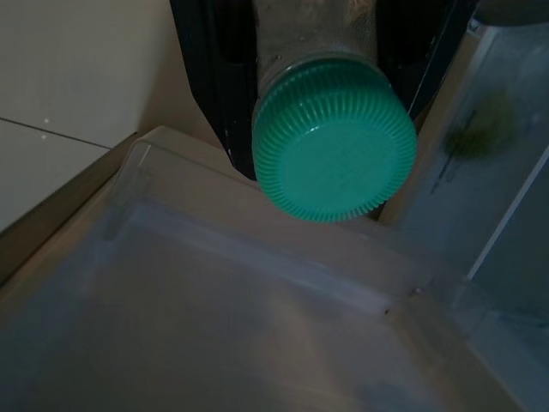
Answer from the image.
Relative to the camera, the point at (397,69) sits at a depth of 2.8 inches.
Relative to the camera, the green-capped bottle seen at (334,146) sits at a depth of 2.5 inches.
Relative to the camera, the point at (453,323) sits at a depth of 16.1 inches.
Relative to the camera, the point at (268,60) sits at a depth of 2.7 inches.
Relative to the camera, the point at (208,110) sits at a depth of 2.9 inches.
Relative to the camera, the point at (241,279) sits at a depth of 15.1 inches.
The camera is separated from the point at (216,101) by 2.9 inches.
